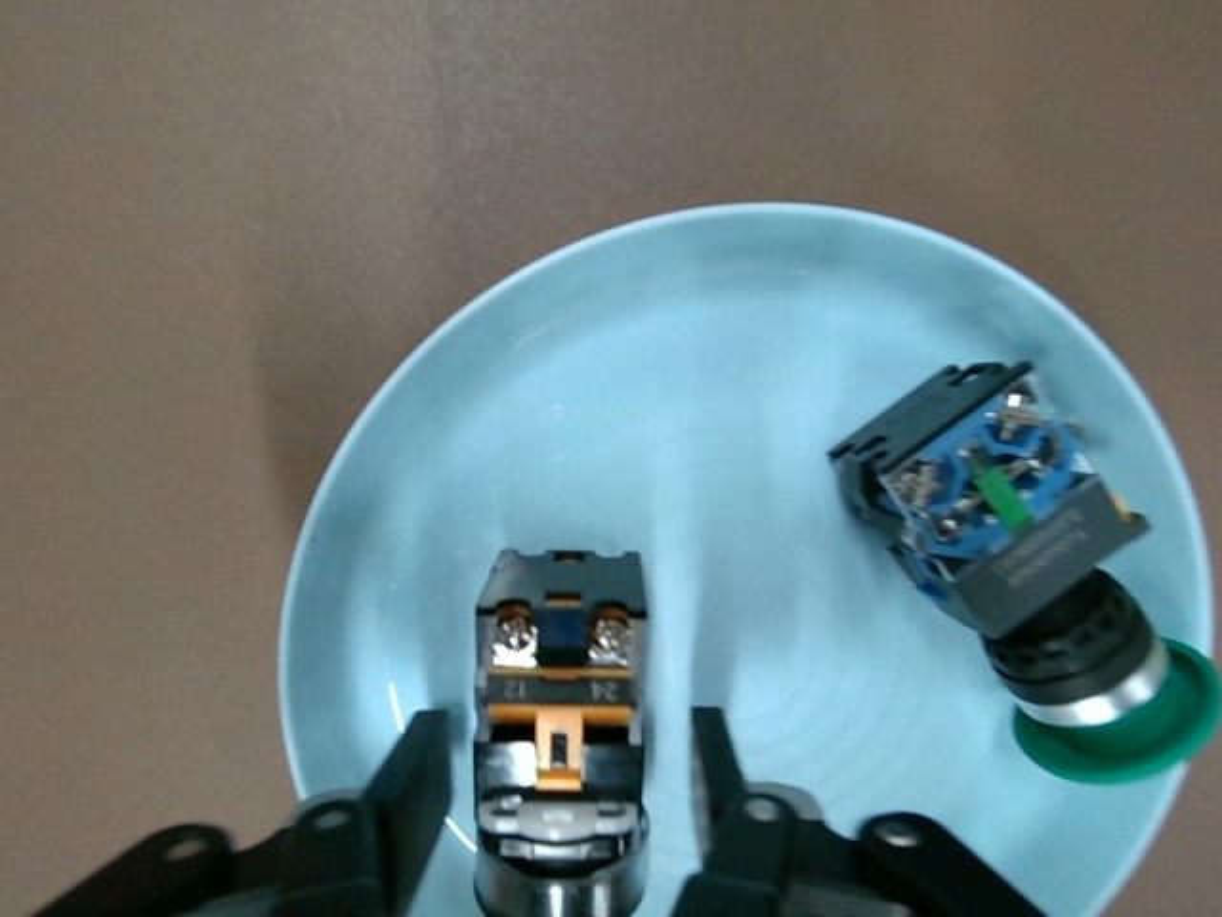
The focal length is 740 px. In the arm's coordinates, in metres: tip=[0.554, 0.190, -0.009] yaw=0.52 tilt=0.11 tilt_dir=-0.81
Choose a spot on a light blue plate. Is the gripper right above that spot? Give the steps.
Light blue plate: at (726, 363)
Going straight down, the gripper lands at: (570, 746)
Offset right in the picture: about 0.035 m
Offset up in the picture: about 0.083 m
Picture right, in the arm's axes = (cos(yaw), sin(yaw)) = (cos(0.52), sin(0.52)) = (0.868, 0.497)
Picture up, in the arm's axes = (-sin(yaw), cos(yaw)) = (-0.497, 0.868)
Move = offset right * picture right + offset up * picture up = 0.035 * (0.868, 0.497) + 0.083 * (-0.497, 0.868) = (-0.011, 0.089) m
New position = tip + move = (0.554, 0.190) + (-0.011, 0.089) = (0.543, 0.279) m
Distance to move = sqrt((-0.011)^2 + 0.089^2) = 0.090 m
Lined up (within 0.02 m)? 0.090 >= 0.02, so no
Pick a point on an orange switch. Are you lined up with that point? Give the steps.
Orange switch: at (560, 717)
Going straight down, the gripper lands at: (570, 746)
Offset right in the picture: about 0.000 m
Offset up in the picture: about 0.026 m
Picture right, in the arm's axes = (cos(yaw), sin(yaw)) = (cos(0.52), sin(0.52)) = (0.868, 0.497)
Picture up, in the arm's axes = (-sin(yaw), cos(yaw)) = (-0.497, 0.868)
Move = offset right * picture right + offset up * picture up = 0.000 * (0.868, 0.497) + 0.026 * (-0.497, 0.868) = (-0.013, 0.023) m
New position = tip + move = (0.554, 0.190) + (-0.013, 0.023) = (0.541, 0.213) m
Distance to move = sqrt((-0.013)^2 + 0.023^2) = 0.026 m
Lined up (within 0.02 m)? 0.026 >= 0.02, so no
